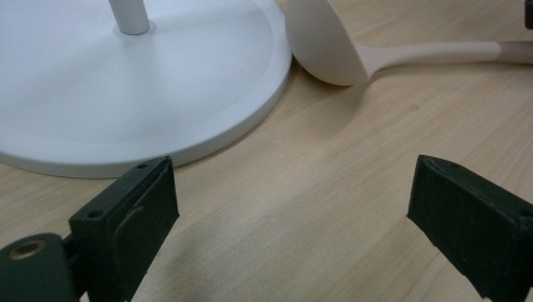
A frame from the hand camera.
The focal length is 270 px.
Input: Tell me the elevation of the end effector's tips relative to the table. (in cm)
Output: The drop is 2.7 centimeters.
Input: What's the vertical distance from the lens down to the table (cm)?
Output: It's 12.5 centimeters up.
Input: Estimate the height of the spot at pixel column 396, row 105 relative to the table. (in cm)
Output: It's 0.0 centimeters up.
